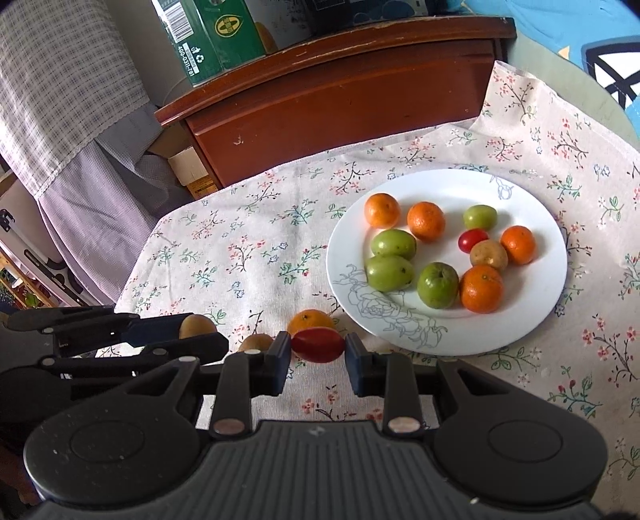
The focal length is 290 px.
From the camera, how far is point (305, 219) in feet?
1.066

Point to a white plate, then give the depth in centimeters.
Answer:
(532,320), 15.3 centimeters

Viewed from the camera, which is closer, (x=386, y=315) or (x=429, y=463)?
(x=429, y=463)

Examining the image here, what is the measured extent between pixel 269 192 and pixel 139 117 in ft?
1.399

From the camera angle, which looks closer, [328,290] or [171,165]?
[328,290]

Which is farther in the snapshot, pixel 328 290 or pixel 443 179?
pixel 443 179

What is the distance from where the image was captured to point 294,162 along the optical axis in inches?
15.79

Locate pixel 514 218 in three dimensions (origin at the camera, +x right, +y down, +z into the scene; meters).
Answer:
(0.177, -0.045, 0.220)

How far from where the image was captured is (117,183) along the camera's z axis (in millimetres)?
480

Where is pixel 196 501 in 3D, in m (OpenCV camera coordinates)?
(-0.019, 0.038, 0.035)

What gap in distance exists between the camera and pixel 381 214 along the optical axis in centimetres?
25.2

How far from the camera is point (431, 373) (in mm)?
86

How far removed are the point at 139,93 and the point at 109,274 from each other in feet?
1.414

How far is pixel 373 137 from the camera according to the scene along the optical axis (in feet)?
1.226

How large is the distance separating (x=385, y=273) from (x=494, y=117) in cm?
28.7

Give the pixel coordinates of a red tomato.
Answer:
[317,345]

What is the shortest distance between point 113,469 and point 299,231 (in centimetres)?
28.9

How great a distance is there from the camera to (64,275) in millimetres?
621

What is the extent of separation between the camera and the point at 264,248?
310 mm
